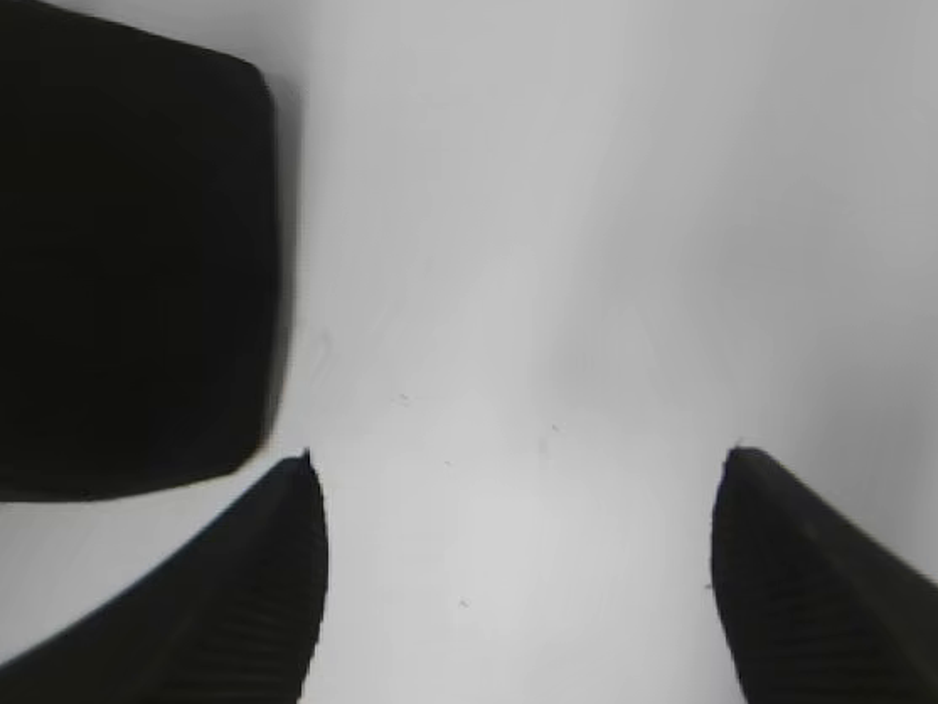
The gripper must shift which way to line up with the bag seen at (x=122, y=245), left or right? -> Left
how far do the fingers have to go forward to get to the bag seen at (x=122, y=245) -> 13.1 cm
